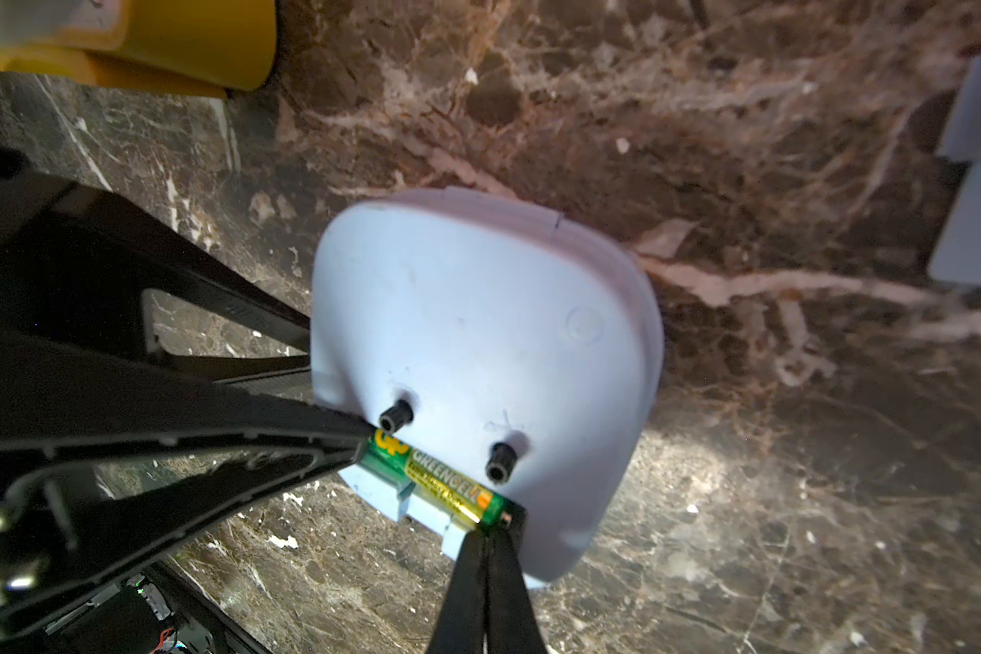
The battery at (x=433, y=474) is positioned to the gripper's left.
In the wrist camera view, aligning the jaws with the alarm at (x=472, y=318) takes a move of 0 cm to the left and 6 cm up.
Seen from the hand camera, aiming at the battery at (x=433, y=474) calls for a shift up.
